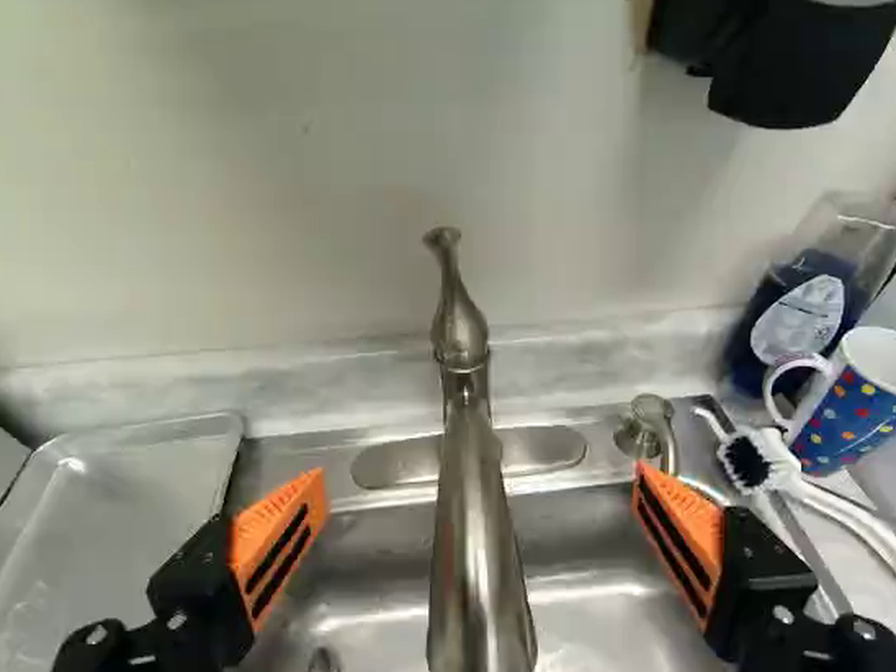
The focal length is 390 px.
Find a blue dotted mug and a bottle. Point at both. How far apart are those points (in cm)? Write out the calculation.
Blue dotted mug: at (883, 378), depth ≈ 32.0 cm
Bottle: at (811, 296), depth ≈ 35.0 cm
Gap across the image ≈ 8.4 cm
Depth gap = 35.0 - 32.0 = 3.0 cm
Straight-line distance = sqrt(gap across the image^2 + depth gap^2) = sqrt(8.4^2 + 3.0^2) = 8.9 cm
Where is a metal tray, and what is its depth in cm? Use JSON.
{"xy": [103, 501], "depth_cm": 39.3}
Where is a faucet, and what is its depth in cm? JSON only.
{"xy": [481, 646], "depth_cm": 16.2}
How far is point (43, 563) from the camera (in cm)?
34.9
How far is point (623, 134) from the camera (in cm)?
30.5
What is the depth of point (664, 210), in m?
0.36
